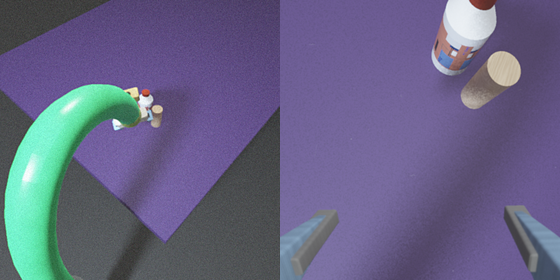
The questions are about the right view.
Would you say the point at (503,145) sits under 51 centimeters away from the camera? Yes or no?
yes
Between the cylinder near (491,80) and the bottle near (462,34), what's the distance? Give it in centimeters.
5.7 centimeters
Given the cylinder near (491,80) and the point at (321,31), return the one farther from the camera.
the point at (321,31)
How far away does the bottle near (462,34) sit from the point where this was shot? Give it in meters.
0.200 meters
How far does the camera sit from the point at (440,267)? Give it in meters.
0.247 meters
